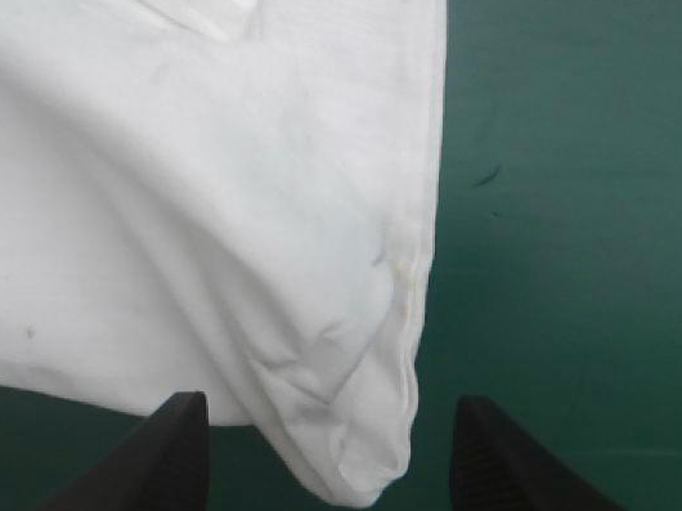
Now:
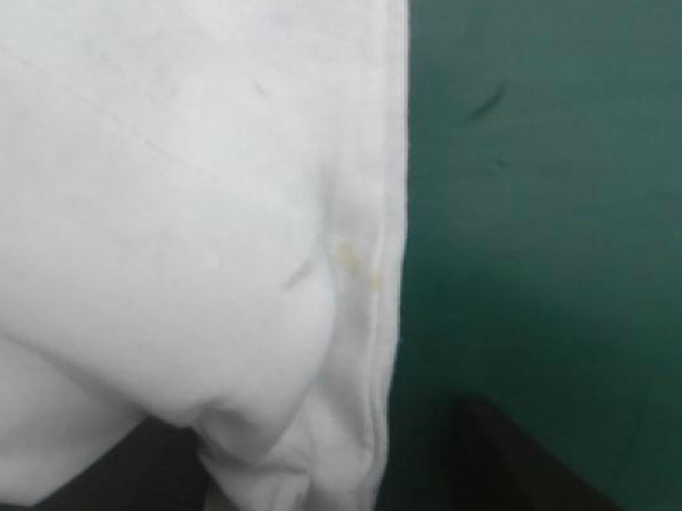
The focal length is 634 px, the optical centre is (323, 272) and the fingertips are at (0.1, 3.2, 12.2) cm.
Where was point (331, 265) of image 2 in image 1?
[389, 265]
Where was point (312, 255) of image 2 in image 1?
[382, 253]
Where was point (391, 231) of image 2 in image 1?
[423, 252]
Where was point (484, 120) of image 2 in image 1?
[486, 187]
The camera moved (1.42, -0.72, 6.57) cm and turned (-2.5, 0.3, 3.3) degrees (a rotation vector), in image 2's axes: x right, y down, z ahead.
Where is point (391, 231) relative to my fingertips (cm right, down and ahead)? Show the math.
In image 1: (423, 252)
Lens distortion: small
With the camera's turn undone = (423, 252) rotated by (2.5, -0.3, -3.3) degrees = (418, 219)
Parallax in x = 418 - 391 = 27 px
Pixels from centre = 418 - 323 = 95 px
Depth = (focal length * move right - pixels from centre * move ahead) / parallax = (634 * 1.42 - 95 * 6.57) / 27 = (900.28 - 624.15) / 27 = 276.13 / 27 = 10.2 cm
Right of the camera = (x - centre x) * depth / focal length = (391 - 323) * 10.2 / 634 = 1.1 cm
Down from the camera = (y - centre y) * depth / focal length = (231 - 272) * 10.2 / 634 = -0.7 cm
Offset = (right, down, depth) - fingertips = (1.1, -0.7, 10.2) - (0.1, 3.2, 12.2) = (1.0, -3.9, -2.0) cm
Between the fingers? no
